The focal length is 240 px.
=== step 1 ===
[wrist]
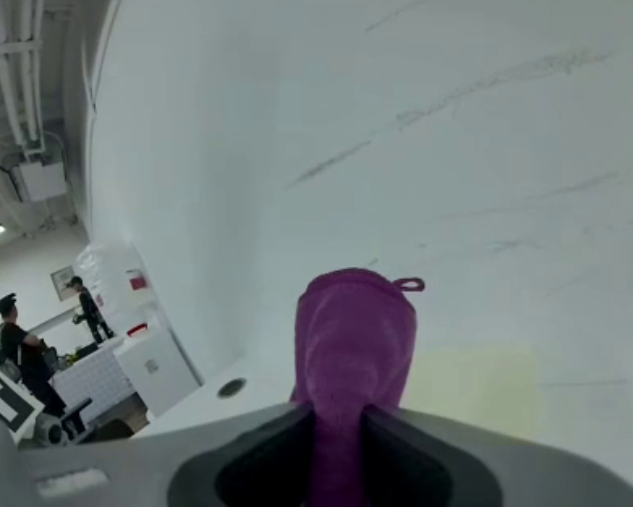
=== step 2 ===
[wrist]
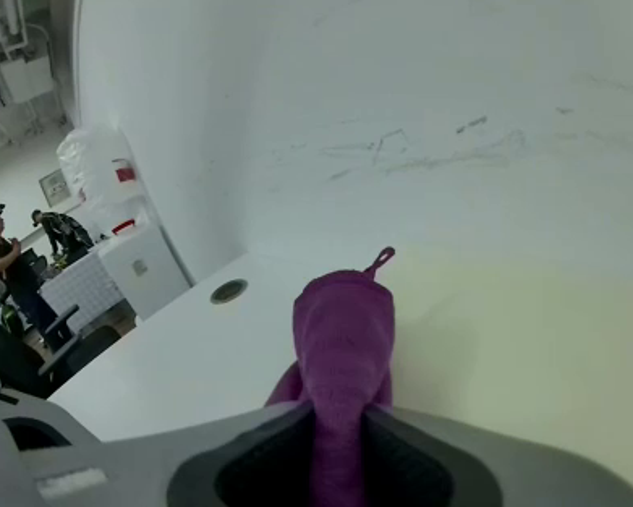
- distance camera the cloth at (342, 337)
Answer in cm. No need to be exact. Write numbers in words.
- Eleven centimetres
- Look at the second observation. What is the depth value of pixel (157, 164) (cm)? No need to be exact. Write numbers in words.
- Seventy-one centimetres
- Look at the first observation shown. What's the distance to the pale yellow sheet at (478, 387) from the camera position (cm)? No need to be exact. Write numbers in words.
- Twenty-two centimetres
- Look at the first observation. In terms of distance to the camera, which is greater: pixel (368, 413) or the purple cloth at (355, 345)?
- The purple cloth at (355, 345)
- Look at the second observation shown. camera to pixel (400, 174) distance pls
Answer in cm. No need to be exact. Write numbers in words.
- Twenty-three centimetres
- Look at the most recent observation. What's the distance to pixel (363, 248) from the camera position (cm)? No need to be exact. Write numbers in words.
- Thirty-one centimetres
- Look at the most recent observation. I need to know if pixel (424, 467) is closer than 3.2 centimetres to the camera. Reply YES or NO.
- NO
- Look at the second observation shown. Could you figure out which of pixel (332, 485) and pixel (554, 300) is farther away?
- Pixel (554, 300)
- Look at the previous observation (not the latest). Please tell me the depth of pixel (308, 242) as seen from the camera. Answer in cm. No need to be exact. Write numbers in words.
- Thirty-five centimetres
